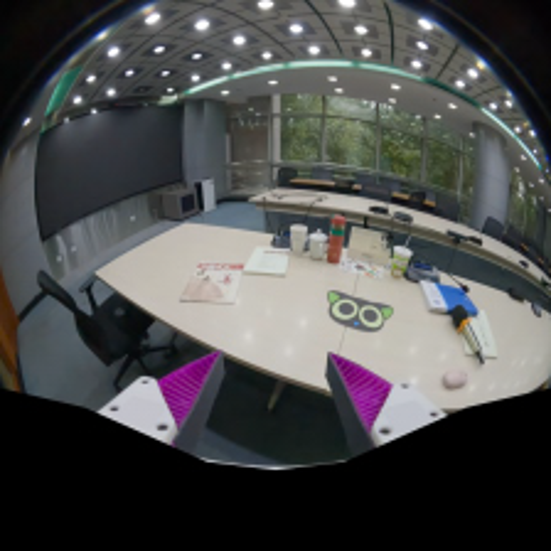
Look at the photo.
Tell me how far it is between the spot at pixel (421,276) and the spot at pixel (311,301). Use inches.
22.5 inches
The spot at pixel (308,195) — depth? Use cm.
251.8 centimeters
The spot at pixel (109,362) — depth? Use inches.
31.9 inches
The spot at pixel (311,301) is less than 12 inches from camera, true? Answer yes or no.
no
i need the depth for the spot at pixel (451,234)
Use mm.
1505 millimeters
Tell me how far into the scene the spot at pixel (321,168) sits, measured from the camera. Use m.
4.295 meters
